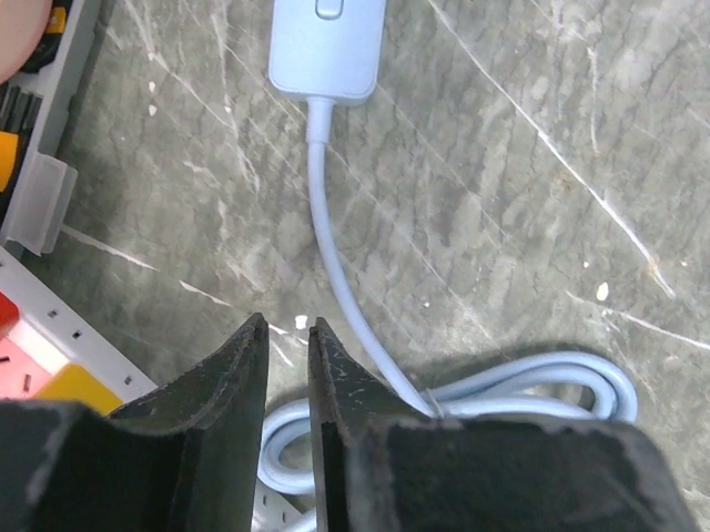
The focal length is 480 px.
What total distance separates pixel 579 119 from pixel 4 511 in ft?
0.805

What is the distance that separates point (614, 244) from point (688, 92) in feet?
0.237

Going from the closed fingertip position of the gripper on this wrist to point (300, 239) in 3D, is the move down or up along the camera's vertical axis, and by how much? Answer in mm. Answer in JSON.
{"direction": "up", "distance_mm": 31}

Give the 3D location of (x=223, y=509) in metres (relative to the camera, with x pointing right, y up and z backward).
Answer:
(-0.021, -0.039, -0.075)

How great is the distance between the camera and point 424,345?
23.5 cm

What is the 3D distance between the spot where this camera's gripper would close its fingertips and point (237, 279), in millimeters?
88

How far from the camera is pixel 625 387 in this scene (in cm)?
22.9

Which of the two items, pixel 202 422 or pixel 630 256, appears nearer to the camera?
pixel 202 422

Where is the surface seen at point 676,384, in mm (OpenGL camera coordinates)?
(153, -57, -243)

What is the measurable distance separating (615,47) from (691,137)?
0.175 ft

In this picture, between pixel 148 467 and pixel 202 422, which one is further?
pixel 202 422

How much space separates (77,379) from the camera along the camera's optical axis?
17.1 centimetres

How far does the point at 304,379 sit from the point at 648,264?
0.559ft

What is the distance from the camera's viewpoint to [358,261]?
22.9 centimetres

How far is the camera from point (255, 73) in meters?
0.215

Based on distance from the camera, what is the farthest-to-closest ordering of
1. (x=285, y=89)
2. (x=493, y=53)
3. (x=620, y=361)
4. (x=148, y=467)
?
1. (x=620, y=361)
2. (x=493, y=53)
3. (x=285, y=89)
4. (x=148, y=467)

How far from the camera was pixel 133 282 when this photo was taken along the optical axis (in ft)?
0.737

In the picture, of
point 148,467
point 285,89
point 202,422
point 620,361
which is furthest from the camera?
point 620,361

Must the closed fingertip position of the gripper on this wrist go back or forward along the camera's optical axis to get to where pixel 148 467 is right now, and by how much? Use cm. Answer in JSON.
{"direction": "back", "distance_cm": 10.2}

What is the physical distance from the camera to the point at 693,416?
24.6cm

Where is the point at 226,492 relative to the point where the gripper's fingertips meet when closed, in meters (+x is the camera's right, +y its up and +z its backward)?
(0.000, -0.019, 0.071)

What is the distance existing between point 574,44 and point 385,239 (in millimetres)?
119

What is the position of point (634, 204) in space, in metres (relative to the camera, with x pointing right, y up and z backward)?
(0.126, 0.028, -0.231)

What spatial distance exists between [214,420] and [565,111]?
21.3 cm

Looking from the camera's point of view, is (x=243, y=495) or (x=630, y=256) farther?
(x=630, y=256)

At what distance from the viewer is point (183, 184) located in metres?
0.220

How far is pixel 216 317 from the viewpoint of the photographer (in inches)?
9.02
